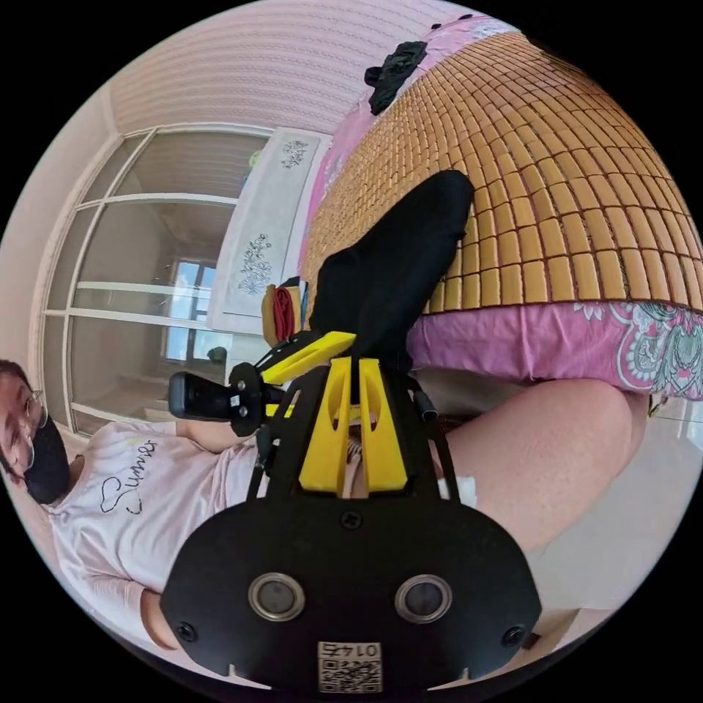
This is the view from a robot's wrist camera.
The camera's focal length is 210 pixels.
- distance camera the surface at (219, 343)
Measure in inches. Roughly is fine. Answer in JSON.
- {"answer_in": 56}
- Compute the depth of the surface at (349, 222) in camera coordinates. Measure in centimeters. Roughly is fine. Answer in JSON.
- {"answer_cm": 62}
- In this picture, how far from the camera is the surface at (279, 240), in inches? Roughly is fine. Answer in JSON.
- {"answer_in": 52}
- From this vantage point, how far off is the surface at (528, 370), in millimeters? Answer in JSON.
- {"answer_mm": 181}
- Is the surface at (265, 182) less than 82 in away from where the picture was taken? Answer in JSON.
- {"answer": true}
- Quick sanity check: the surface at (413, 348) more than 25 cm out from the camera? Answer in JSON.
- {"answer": true}
